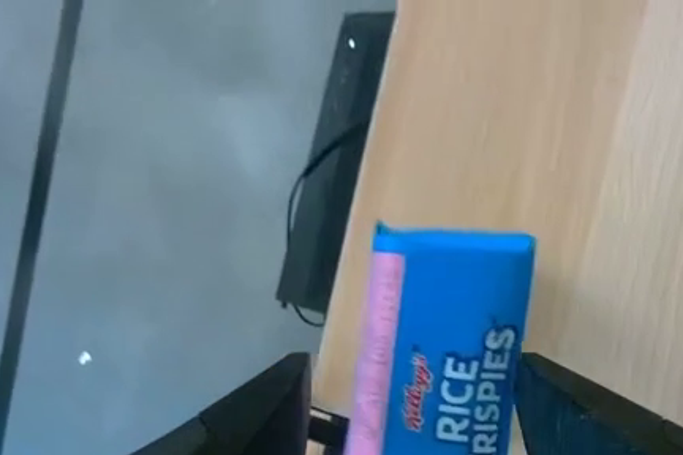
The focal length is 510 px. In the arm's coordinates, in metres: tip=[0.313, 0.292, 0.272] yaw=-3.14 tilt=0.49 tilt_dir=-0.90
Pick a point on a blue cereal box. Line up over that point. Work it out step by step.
Blue cereal box: at (449, 286)
Spot straight below the gripper: (422, 376)
Gap right in the image ≈ 0.005 m
Gap up in the image ≈ 0.020 m
Image right, in the arm's axes = (cos(yaw), sin(yaw)) = (cos(-3.14), sin(-3.14)) = (-1.000, -0.002)
Image up, in the arm's axes = (-sin(yaw), cos(yaw)) = (0.002, -1.000)
Move = gap right · image right + gap up · image up = 0.005 · (-1.000, -0.002) + 0.020 · (0.002, -1.000) = (-0.005, -0.020) m
Target = tip + move = (0.313, 0.292) + (-0.005, -0.020) = (0.308, 0.272) m
Distance to move = √((-0.005)² + (-0.020)²) = 0.021 m
Already lined up (within 0.02 m)? 0.021 ≥ 0.02, so no
